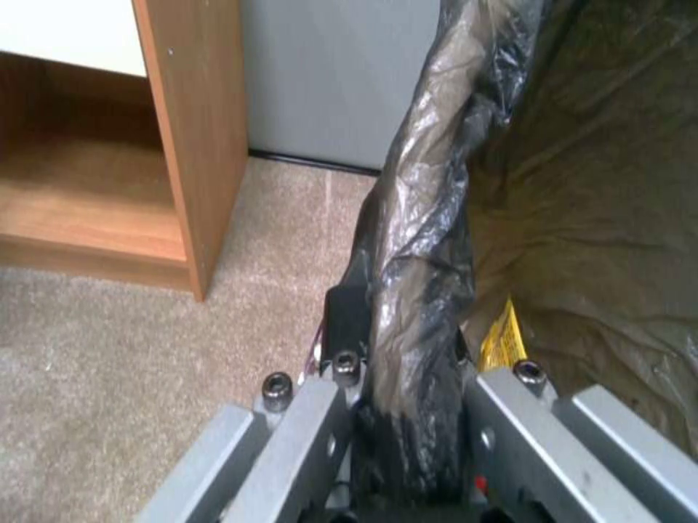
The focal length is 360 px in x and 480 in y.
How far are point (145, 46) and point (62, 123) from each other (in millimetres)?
458

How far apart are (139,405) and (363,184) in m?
0.516

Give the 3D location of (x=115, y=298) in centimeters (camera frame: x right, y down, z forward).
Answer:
(-36.5, 3.9, 55.9)

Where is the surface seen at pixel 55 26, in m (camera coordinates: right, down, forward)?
(-0.252, -0.154, 0.308)

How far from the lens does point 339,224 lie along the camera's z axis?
2.334 feet

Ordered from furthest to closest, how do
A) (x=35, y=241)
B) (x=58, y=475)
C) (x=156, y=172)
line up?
(x=156, y=172) > (x=35, y=241) > (x=58, y=475)

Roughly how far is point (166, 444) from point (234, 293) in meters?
0.196

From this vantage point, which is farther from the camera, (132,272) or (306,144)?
(306,144)

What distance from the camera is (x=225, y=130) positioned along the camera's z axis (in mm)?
586

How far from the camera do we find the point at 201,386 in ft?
1.663

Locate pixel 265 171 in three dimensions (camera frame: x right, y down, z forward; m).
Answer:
(-0.177, -0.148, 0.764)

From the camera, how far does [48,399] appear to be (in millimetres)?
463

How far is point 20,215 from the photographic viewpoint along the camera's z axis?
1.730ft

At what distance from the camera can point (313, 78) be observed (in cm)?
67.4

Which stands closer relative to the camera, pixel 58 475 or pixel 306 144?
pixel 58 475

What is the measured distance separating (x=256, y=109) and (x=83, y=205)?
1.068 feet

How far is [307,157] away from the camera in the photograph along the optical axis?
78.9cm

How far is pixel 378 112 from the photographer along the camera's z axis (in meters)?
0.709

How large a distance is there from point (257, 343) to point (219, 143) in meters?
0.241

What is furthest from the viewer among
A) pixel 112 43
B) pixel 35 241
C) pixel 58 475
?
pixel 35 241

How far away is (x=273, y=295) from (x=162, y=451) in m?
0.231

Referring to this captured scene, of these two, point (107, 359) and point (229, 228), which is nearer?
point (107, 359)

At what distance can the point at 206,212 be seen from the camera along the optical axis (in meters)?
0.545
